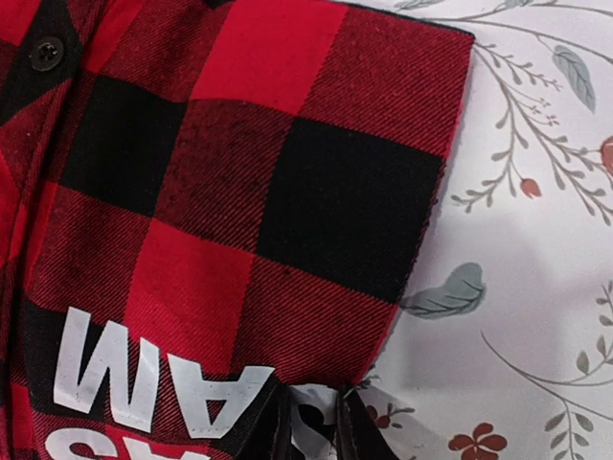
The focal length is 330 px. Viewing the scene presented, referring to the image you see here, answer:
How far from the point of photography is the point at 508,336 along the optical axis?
0.075 meters

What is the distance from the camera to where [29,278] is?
3.64 inches

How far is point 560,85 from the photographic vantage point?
0.228 ft

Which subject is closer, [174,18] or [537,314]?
[537,314]

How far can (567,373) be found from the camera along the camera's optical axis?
0.065 meters

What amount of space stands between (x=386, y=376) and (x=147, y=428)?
0.278 feet

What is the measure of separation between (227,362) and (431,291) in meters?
0.061

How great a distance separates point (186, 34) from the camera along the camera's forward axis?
9.4 centimetres

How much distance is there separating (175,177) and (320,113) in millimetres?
46

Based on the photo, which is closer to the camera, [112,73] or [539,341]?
[539,341]

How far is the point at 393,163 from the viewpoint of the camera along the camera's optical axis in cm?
7.9

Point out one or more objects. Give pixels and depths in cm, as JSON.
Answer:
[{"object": "shirt", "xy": [250, 192], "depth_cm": 8.6}]

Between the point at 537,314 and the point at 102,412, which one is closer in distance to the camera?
the point at 537,314

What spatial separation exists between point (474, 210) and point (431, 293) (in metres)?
0.026

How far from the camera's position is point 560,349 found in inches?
2.62

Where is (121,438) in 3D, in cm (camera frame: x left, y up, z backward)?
(7.2, -8.1, -9.3)

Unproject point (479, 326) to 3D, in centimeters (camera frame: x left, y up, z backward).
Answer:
(-4.7, -2.7, -7.9)

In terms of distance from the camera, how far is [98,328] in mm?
93
